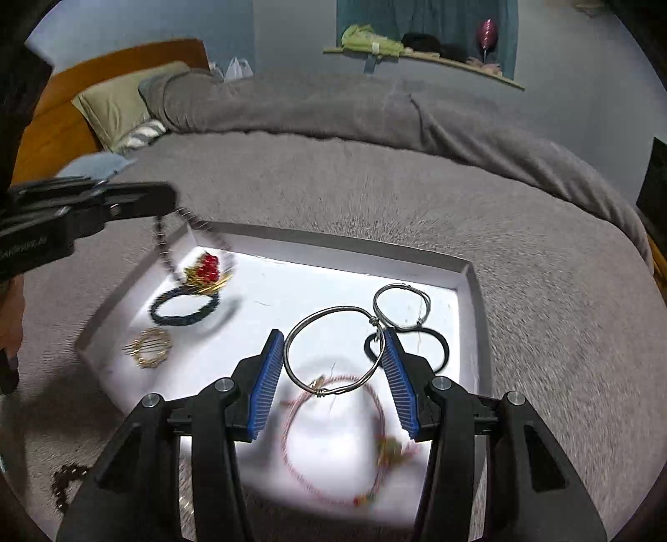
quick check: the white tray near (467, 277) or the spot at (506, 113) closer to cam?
the white tray near (467, 277)
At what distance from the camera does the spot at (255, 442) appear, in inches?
5.0 in
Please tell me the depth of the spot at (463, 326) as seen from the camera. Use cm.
17.5 cm
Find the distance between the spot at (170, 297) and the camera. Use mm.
212 mm
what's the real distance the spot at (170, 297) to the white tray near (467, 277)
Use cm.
26.6 cm
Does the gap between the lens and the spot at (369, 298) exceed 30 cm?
no
